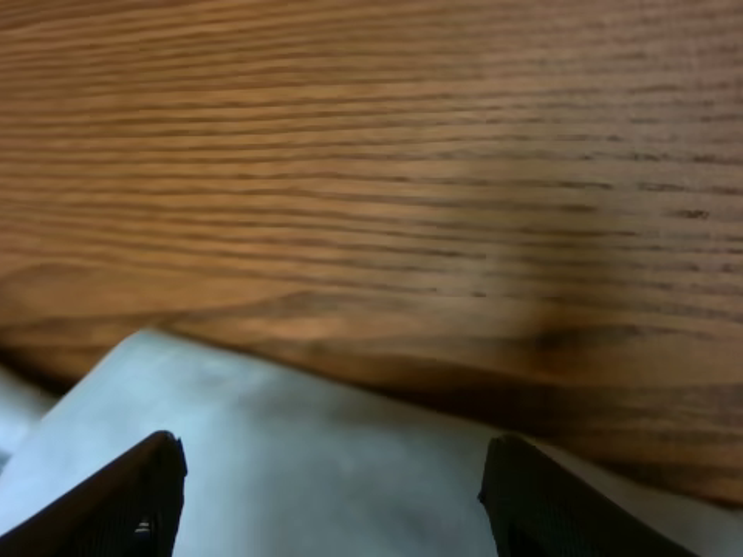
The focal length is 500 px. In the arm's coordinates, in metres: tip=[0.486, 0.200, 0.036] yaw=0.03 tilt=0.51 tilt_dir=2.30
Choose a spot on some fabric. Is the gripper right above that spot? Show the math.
Fabric: pixel (335, 471)
Where the gripper would land: (382, 404)
Gap right in the image ≈ -0.010 m
Gap up in the image ≈ -0.016 m
Image right, in the arm's axes = (cos(yaw), sin(yaw)) = (cos(0.03), sin(0.03)) = (1.000, 0.030)
Image up, in the arm's axes = (-sin(yaw), cos(yaw)) = (-0.030, 1.000)
Move = gap right · image right + gap up · image up = -0.010 · (1.000, 0.030) + (-0.016) · (-0.030, 1.000) = (-0.010, -0.016) m
Goal = tip + move = (0.486, 0.200) + (-0.010, -0.016) = (0.476, 0.184) m
Length of the move = √((-0.010)² + (-0.016)²) = 0.019 m
Lined up (within 0.02 m)? 0.019 < 0.02, so yes
